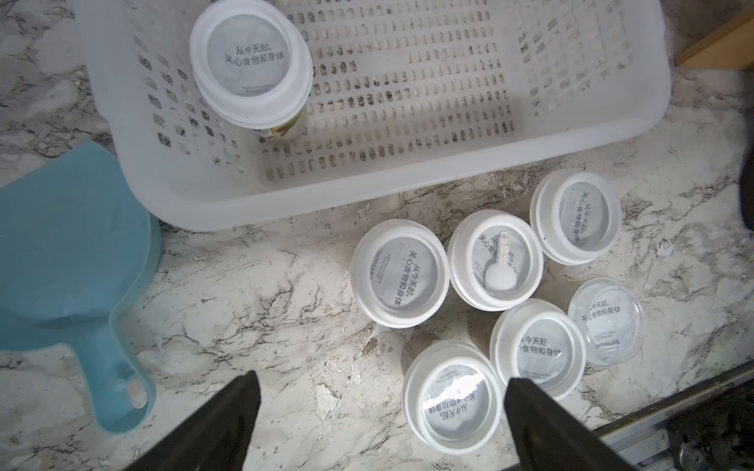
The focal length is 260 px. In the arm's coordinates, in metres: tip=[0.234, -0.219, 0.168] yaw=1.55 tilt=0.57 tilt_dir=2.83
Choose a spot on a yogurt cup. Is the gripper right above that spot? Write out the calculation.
Yogurt cup: pixel (603, 306)
Going straight down, the gripper lands at: (351, 311)
Error right in the picture: about 0.206 m
Error up in the picture: about 0.006 m
Picture right, in the arm's axes = (cos(yaw), sin(yaw)) = (cos(1.55), sin(1.55)) = (0.021, 1.000)
Picture up, in the arm's axes = (-sin(yaw), cos(yaw)) = (-1.000, 0.021)
Move = error right * picture right + error up * picture up = 0.206 * (0.021, 1.000) + 0.006 * (-1.000, 0.021) = (-0.002, 0.206) m
Target = tip + move = (0.234, -0.219) + (-0.002, 0.206) = (0.232, -0.013) m
Length of the move = sqrt((-0.002)^2 + 0.206^2) = 0.206 m
Lined up (within 0.02 m)? 0.206 >= 0.02, so no
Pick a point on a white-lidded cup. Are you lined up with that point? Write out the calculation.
White-lidded cup: pixel (249, 53)
Going straight down, the gripper lands at: (351, 311)
Error right in the picture: about -0.066 m
Error up in the picture: about 0.161 m
Picture right, in the arm's axes = (cos(yaw), sin(yaw)) = (cos(1.55), sin(1.55)) = (0.021, 1.000)
Picture up, in the arm's axes = (-sin(yaw), cos(yaw)) = (-1.000, 0.021)
Move = error right * picture right + error up * picture up = -0.066 * (0.021, 1.000) + 0.161 * (-1.000, 0.021) = (-0.162, -0.063) m
Target = tip + move = (0.234, -0.219) + (-0.162, -0.063) = (0.072, -0.282) m
Length of the move = sqrt((-0.162)^2 + (-0.063)^2) = 0.174 m
Lined up (within 0.02 m)? 0.174 >= 0.02, so no
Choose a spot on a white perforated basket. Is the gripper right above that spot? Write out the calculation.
White perforated basket: pixel (456, 89)
Going straight down, the gripper lands at: (351, 311)
Error right in the picture: about 0.106 m
Error up in the picture: about 0.206 m
Picture right, in the arm's axes = (cos(yaw), sin(yaw)) = (cos(1.55), sin(1.55)) = (0.021, 1.000)
Picture up, in the arm's axes = (-sin(yaw), cos(yaw)) = (-1.000, 0.021)
Move = error right * picture right + error up * picture up = 0.106 * (0.021, 1.000) + 0.206 * (-1.000, 0.021) = (-0.204, 0.110) m
Target = tip + move = (0.234, -0.219) + (-0.204, 0.110) = (0.030, -0.109) m
Length of the move = sqrt((-0.204)^2 + 0.110^2) = 0.232 m
Lined up (within 0.02 m)? 0.232 >= 0.02, so no
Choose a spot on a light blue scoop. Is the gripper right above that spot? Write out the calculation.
Light blue scoop: pixel (79, 234)
Going straight down, the gripper lands at: (351, 311)
Error right in the picture: about -0.217 m
Error up in the picture: about 0.066 m
Picture right, in the arm's axes = (cos(yaw), sin(yaw)) = (cos(1.55), sin(1.55)) = (0.021, 1.000)
Picture up, in the arm's axes = (-sin(yaw), cos(yaw)) = (-1.000, 0.021)
Move = error right * picture right + error up * picture up = -0.217 * (0.021, 1.000) + 0.066 * (-1.000, 0.021) = (-0.071, -0.216) m
Target = tip + move = (0.234, -0.219) + (-0.071, -0.216) = (0.163, -0.435) m
Length of the move = sqrt((-0.071)^2 + (-0.216)^2) = 0.227 m
Lined up (within 0.02 m)? 0.227 >= 0.02, so no
